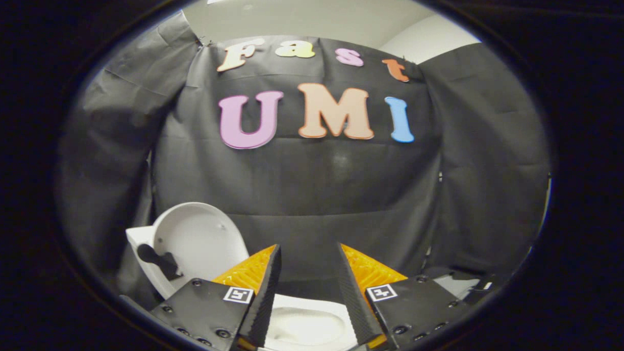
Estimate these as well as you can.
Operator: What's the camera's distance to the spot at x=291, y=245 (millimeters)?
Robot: About 663 millimeters
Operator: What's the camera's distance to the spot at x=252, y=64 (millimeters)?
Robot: About 669 millimeters
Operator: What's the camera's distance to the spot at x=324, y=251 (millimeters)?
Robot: About 677 millimeters
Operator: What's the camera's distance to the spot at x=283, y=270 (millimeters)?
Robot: About 639 millimeters
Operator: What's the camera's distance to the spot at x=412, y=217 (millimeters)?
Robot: About 741 millimeters
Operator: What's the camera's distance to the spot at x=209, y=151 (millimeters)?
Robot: About 643 millimeters
